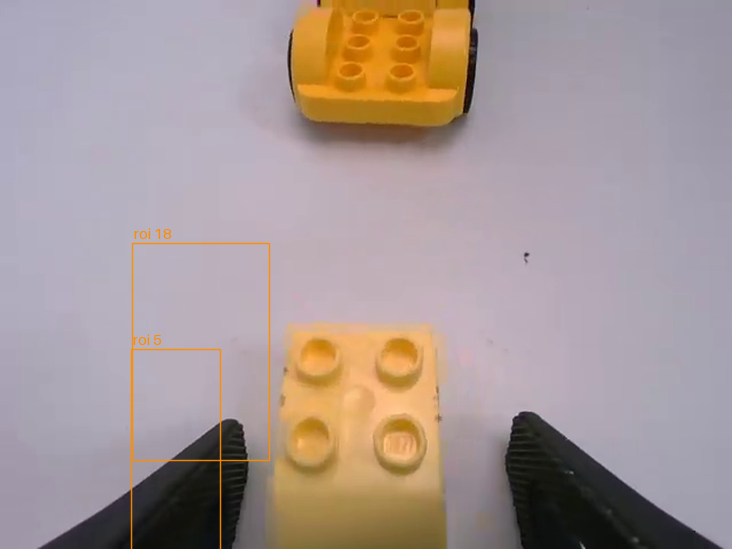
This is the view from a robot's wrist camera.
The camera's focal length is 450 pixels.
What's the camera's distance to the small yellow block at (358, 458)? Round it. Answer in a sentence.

The estimated depth of the small yellow block at (358, 458) from the camera is 8 cm.

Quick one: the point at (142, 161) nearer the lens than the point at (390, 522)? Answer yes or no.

no

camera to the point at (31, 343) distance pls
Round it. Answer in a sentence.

Looking through the camera, the point at (31, 343) is about 12 cm away.

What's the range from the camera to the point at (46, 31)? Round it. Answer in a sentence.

The camera sees the point at (46, 31) at a depth of 20 cm.

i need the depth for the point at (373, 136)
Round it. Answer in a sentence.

In this image, the depth of the point at (373, 136) is roughly 15 cm.

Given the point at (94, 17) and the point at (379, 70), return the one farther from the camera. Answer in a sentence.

Comparing how far the point at (94, 17) and the point at (379, 70) are from the camera, the farther is the point at (94, 17).

